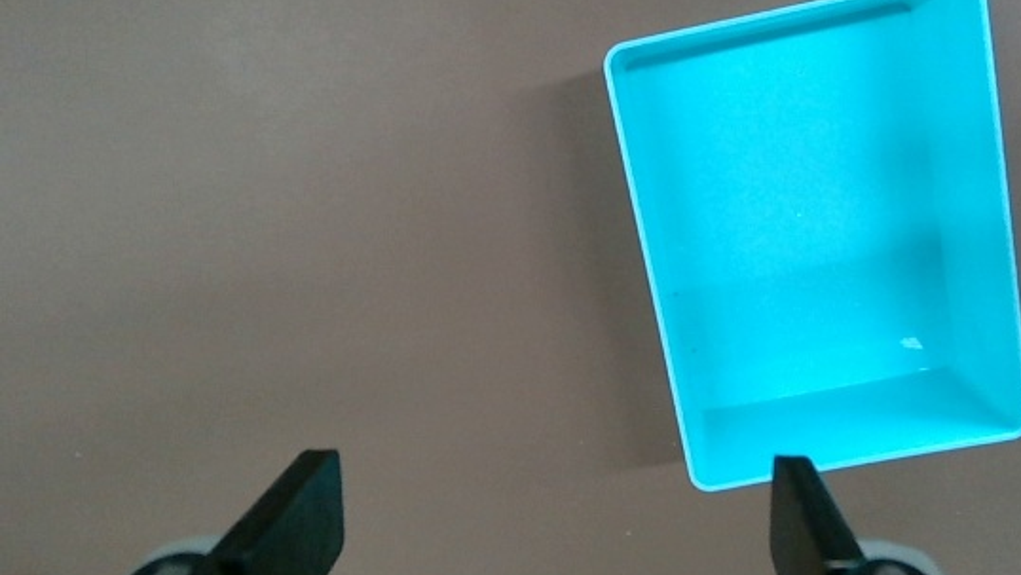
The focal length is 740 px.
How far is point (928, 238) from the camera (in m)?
0.57
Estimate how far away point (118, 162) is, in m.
0.60
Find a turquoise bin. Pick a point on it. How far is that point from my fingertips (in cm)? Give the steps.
Where the fingertips would meet: at (563, 471), depth: about 16.4 cm
Turquoise bin: at (1006, 295), depth: about 48.6 cm
Ahead = object depth - fingertip depth = 48.6 - 16.4 = 32.2 cm
Right of the fingertips: about 27.4 cm
Down from the fingertips: about 0.1 cm
Total distance = sqrt(ahead^2 + right^2 + down^2) = sqrt(32.2^2 + 27.4^2 + 0.1^2) = 42.3 cm
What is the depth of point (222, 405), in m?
0.63
